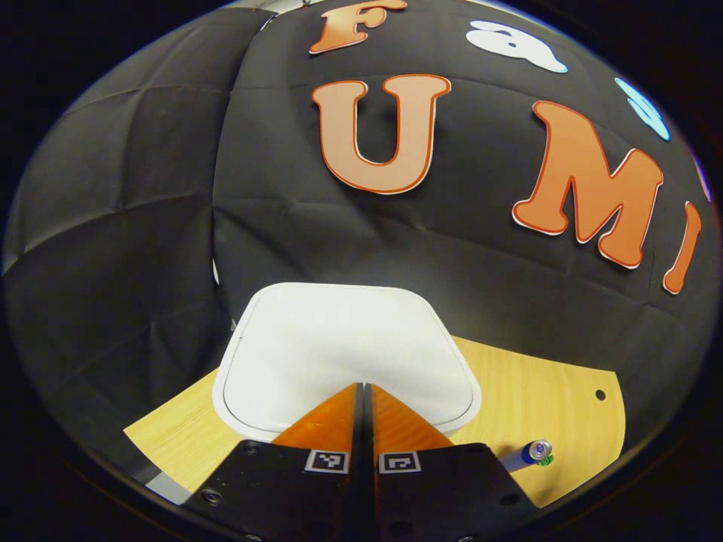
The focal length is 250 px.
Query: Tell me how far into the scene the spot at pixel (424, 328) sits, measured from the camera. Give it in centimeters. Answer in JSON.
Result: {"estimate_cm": 24.5}
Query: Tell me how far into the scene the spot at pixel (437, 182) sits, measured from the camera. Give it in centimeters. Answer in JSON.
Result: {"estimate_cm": 45.7}
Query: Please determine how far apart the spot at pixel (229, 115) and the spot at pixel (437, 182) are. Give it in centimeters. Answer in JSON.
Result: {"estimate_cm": 65.6}
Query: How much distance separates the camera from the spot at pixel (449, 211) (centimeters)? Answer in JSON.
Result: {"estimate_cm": 47.8}
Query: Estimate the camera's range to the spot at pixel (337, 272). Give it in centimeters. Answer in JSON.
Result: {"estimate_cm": 71.5}
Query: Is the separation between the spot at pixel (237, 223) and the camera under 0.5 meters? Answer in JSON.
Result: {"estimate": false}
